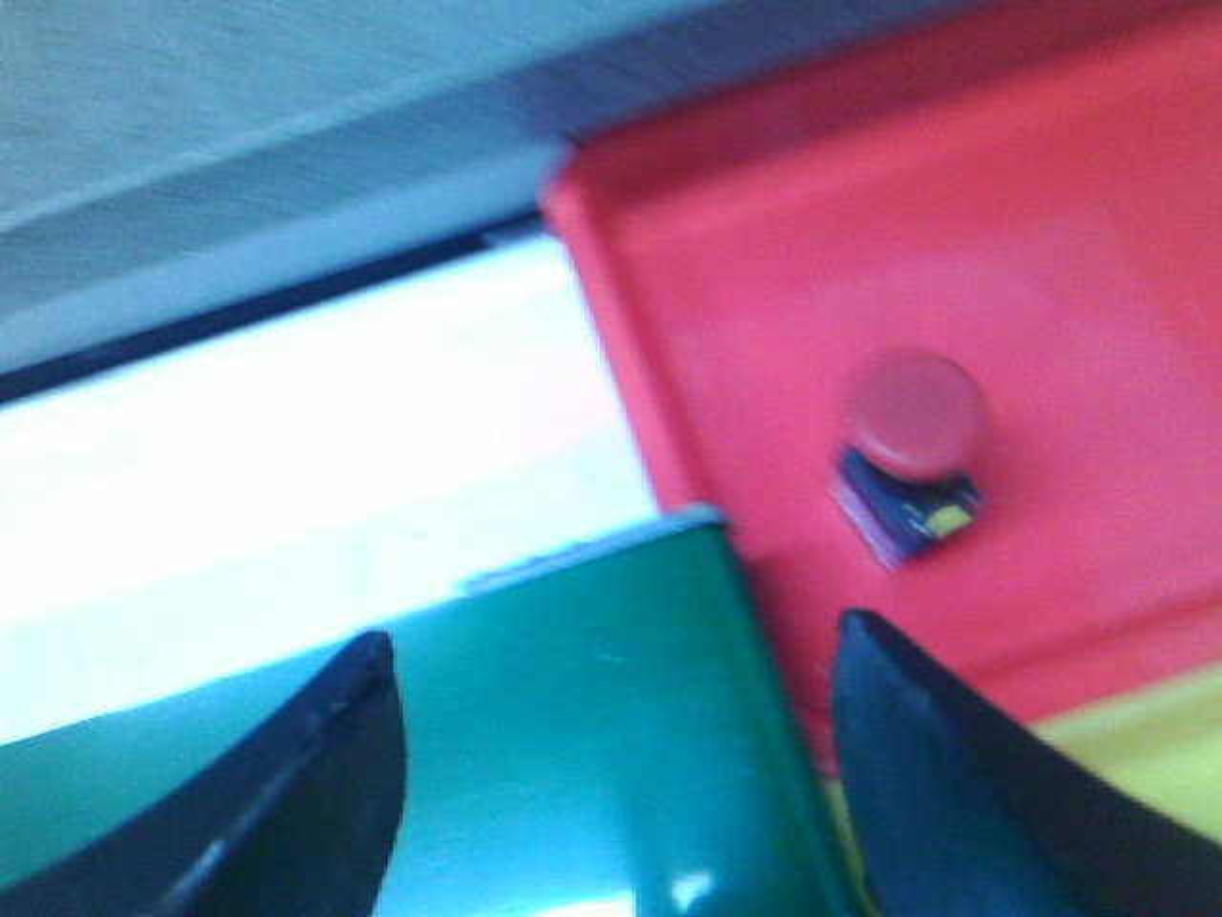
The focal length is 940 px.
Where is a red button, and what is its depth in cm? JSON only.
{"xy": [913, 409], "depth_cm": 26.6}
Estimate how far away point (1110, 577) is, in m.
0.311
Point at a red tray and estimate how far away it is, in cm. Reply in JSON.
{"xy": [986, 190], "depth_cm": 38.5}
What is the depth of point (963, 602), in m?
0.316
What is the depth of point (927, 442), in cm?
26.2
